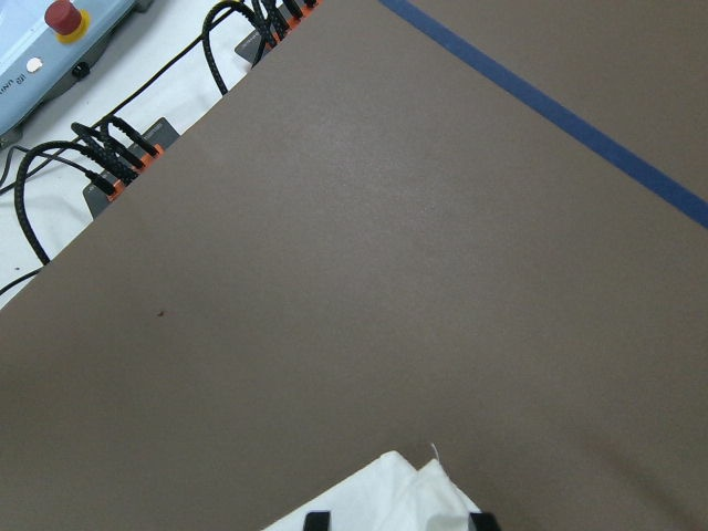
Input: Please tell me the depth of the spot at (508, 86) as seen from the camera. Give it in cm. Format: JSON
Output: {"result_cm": 26.4}
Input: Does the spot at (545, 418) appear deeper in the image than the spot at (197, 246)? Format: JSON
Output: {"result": false}
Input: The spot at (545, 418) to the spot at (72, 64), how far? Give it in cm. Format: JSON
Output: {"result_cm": 49.4}
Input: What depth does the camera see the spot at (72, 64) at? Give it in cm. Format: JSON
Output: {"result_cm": 47.0}
